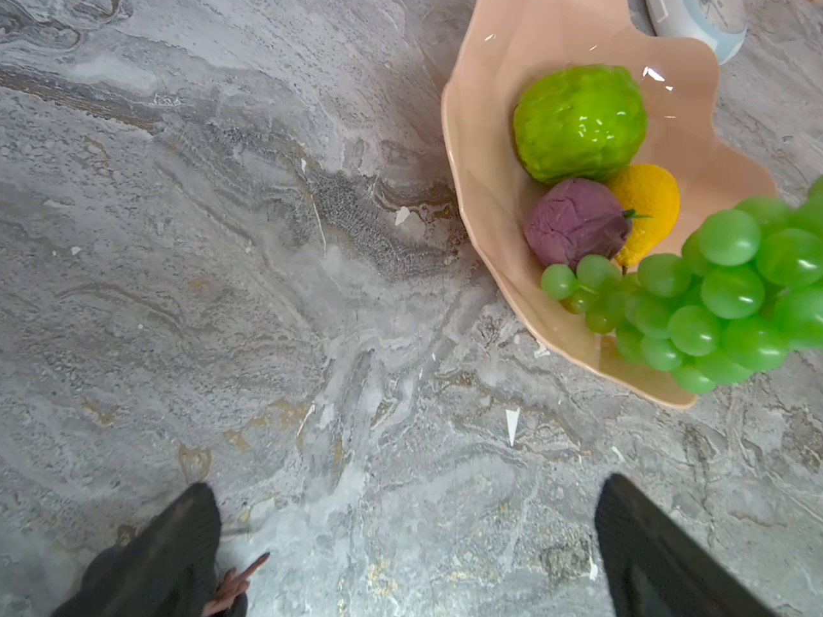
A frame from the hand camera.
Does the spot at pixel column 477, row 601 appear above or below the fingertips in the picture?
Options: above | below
below
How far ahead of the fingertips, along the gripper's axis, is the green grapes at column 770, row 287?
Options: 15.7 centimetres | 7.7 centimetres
7.7 centimetres
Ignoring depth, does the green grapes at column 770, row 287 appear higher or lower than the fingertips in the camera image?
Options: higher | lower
higher
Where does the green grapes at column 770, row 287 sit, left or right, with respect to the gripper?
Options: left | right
right
